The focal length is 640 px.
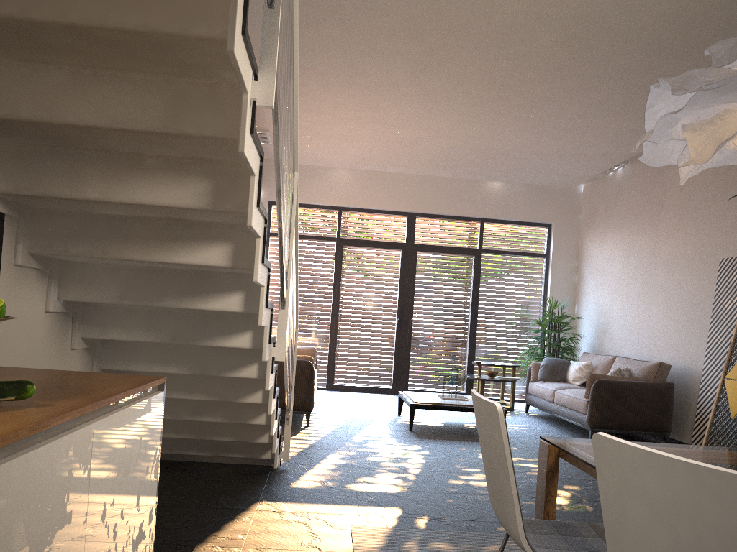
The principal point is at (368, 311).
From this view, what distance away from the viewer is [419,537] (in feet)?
11.1

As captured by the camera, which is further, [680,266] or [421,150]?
[421,150]

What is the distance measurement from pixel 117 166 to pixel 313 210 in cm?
805

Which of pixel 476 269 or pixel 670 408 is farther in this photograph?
pixel 476 269

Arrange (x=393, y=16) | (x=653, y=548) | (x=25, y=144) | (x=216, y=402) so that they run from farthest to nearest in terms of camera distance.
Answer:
(x=393, y=16)
(x=216, y=402)
(x=25, y=144)
(x=653, y=548)

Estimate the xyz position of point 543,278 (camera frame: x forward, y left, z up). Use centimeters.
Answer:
(1032, -284, 53)

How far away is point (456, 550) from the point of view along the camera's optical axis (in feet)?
10.6

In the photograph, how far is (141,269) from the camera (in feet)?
8.92

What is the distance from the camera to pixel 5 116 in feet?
6.02

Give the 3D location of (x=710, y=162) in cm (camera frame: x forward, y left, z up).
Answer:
(212, -114, 50)

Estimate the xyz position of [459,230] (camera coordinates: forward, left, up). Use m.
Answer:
(10.28, -1.47, 1.30)

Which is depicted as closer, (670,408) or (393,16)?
(393,16)

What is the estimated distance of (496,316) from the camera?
10.3 m

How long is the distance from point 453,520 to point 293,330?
62.9 inches

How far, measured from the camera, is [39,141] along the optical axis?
207 cm

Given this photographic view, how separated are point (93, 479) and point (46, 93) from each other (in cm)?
111

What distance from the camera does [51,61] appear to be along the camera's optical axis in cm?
182

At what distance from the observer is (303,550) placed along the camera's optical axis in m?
3.09

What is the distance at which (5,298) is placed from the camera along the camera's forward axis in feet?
7.58

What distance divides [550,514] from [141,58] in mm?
2132

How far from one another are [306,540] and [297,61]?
229 centimetres

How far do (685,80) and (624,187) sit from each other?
25.5ft

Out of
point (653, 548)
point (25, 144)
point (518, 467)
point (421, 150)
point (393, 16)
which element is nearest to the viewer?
point (653, 548)
